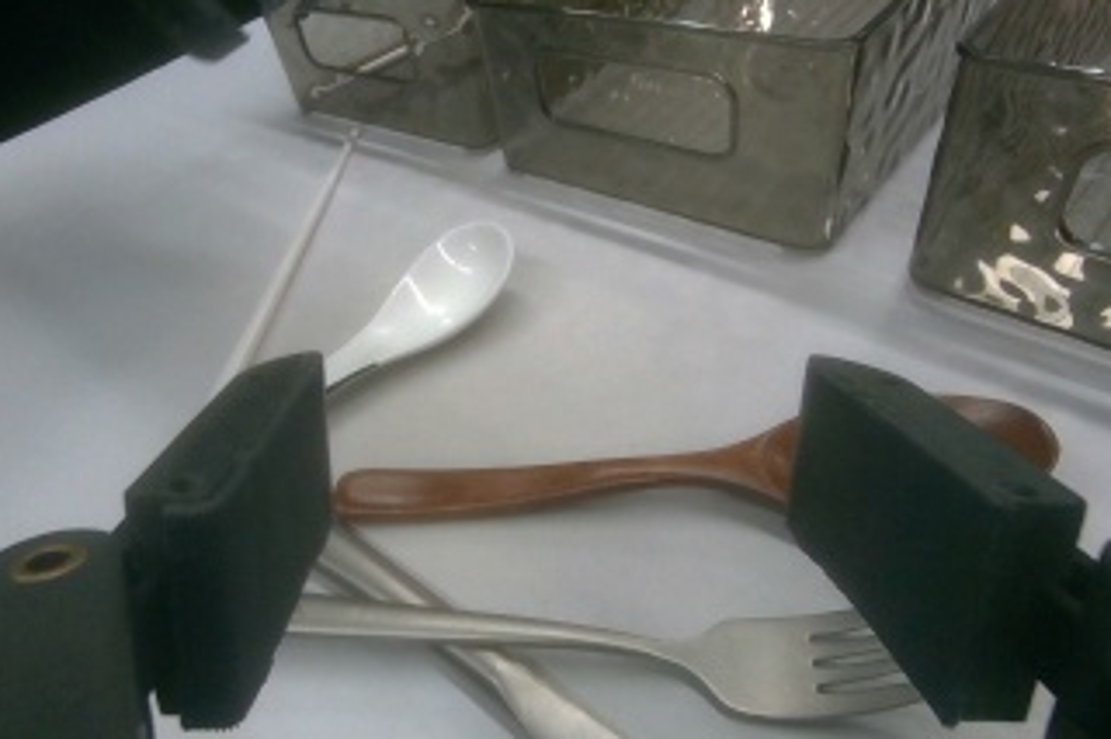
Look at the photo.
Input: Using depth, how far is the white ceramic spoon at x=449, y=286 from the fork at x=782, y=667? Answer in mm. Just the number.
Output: 165
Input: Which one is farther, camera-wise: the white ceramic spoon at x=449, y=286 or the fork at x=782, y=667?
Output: white ceramic spoon
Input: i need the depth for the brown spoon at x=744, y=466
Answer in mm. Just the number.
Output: 194
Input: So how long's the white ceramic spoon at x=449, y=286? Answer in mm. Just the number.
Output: 73
